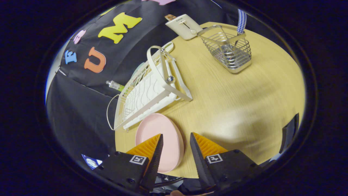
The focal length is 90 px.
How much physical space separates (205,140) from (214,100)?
0.10 m

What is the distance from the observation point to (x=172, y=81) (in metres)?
0.15

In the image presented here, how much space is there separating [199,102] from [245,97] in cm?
10.1

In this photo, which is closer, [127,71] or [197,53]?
[197,53]

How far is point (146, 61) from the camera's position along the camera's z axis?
71.3 cm

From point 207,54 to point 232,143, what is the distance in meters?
0.29

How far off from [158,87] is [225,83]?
0.778 ft

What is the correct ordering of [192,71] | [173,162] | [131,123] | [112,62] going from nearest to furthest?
[173,162], [192,71], [131,123], [112,62]

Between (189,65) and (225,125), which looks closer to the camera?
(225,125)

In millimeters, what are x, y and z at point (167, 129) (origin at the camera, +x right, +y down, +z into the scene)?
(-22, 82, 207)

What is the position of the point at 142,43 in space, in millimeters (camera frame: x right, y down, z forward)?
(-286, -559, 542)

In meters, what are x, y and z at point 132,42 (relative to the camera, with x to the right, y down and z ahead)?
(-0.380, -0.572, 0.509)

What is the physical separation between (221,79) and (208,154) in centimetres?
17.3

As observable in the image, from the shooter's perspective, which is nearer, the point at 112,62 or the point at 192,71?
the point at 192,71

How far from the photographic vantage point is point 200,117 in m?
0.17

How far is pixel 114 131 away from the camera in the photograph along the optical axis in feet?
2.46

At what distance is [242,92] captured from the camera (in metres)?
0.13

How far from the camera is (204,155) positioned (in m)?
0.07

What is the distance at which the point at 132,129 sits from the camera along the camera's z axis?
363mm

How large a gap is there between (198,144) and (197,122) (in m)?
0.08

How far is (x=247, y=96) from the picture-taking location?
0.399 ft

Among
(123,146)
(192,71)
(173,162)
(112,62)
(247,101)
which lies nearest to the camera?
(247,101)

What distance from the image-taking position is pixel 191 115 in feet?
0.62
